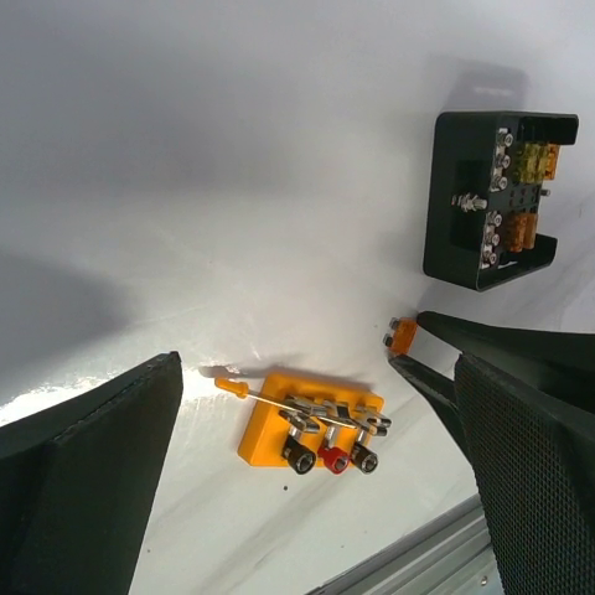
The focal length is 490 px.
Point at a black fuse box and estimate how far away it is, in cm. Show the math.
Location: (495, 158)
Edge pixels: (492, 285), (508, 111)
Apparent size = √((508 − 492)² + (285 − 111)²) = 175 px
True size ≈ 8.8 cm
Depth = focal length × true size ÷ apparent size = 490 × 8.8 ÷ 175 = 24.6 cm
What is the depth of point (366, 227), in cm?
22.6
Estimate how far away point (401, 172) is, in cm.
23.2
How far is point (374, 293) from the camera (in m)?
0.24
